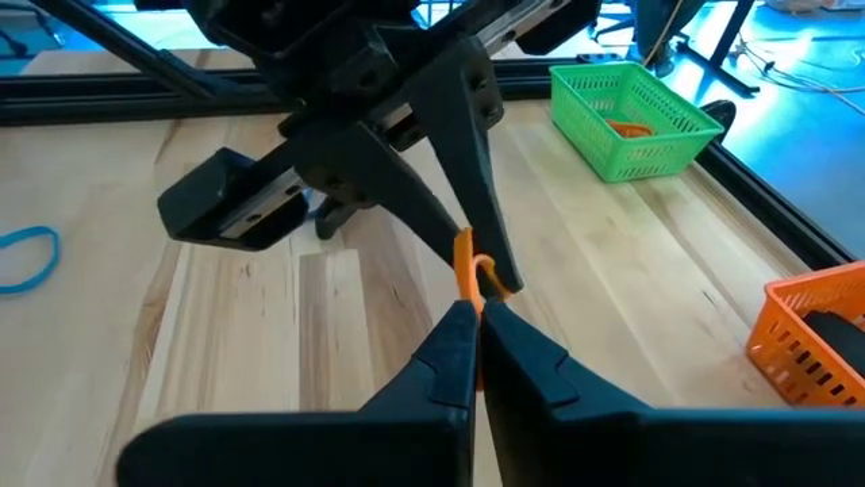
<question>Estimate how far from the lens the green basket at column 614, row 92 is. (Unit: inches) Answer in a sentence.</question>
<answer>The green basket at column 614, row 92 appears at a camera distance of 20.0 inches.</answer>
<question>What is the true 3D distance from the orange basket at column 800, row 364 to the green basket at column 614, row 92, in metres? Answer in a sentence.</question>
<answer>The orange basket at column 800, row 364 and the green basket at column 614, row 92 are 0.354 metres apart.</answer>
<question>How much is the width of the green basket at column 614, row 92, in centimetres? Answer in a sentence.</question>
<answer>From the image, the width of the green basket at column 614, row 92 is estimated at 17.2 centimetres.</answer>
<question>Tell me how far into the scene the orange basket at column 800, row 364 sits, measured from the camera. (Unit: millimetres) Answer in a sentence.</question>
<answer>From the viewpoint of this photo, the orange basket at column 800, row 364 is 254 millimetres away.</answer>
